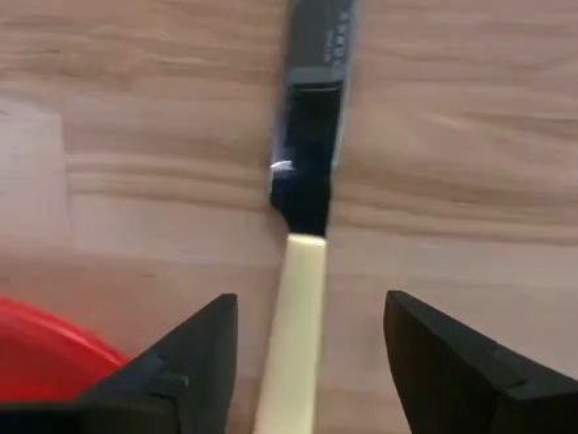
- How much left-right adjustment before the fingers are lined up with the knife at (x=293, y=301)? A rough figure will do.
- 4 mm to the left
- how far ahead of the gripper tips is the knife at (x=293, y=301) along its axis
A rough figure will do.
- 11 mm
